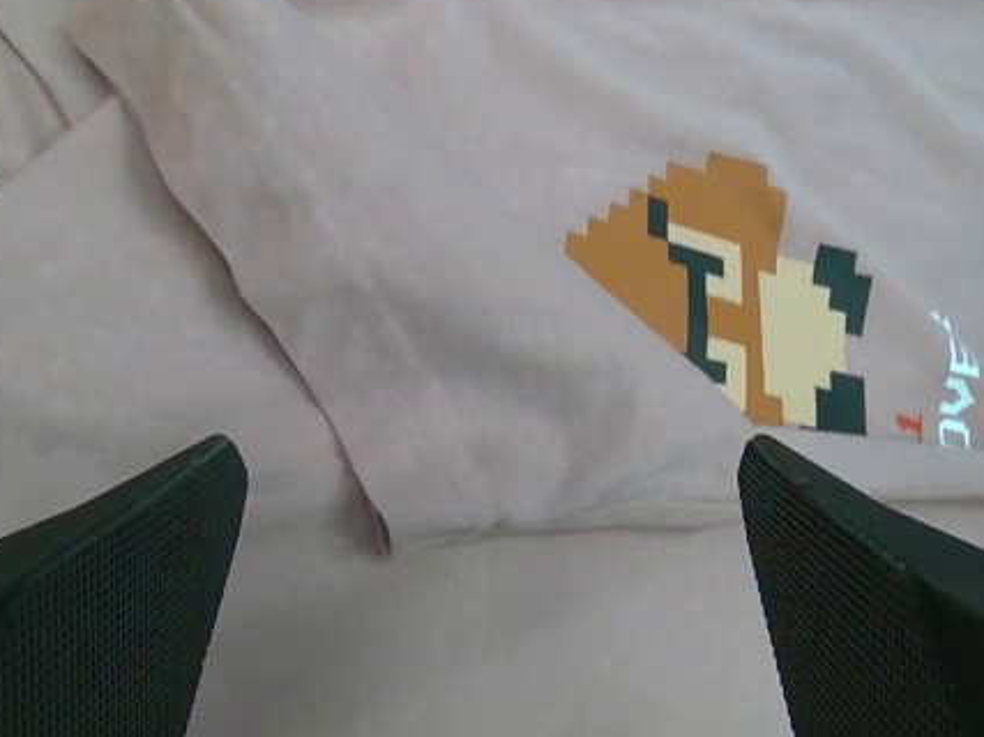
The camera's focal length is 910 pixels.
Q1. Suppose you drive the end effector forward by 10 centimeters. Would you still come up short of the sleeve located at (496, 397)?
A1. No.

